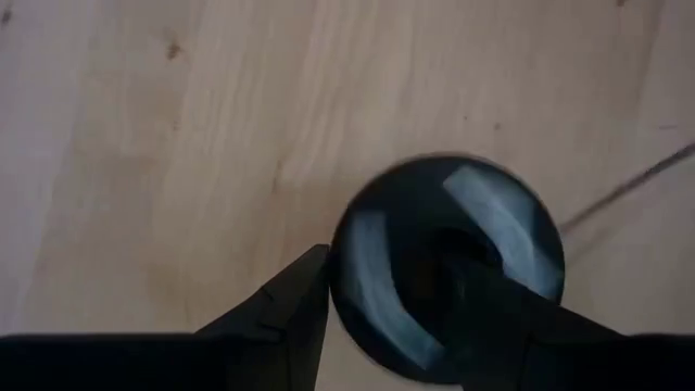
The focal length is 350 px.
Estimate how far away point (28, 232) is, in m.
0.14
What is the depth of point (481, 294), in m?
0.07
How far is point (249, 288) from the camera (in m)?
0.14
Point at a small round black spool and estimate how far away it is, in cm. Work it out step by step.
Pixel: (445, 206)
Endpoints: (348, 332), (530, 191)
Size in pixels = sqrt((530 - 348)^2 + (332 - 191)^2) = 230 px
True size ≈ 6.4 cm
Distance from the camera = focal length * true size / size in pixels = 350 * 6.4 / 230 = 9.7 cm
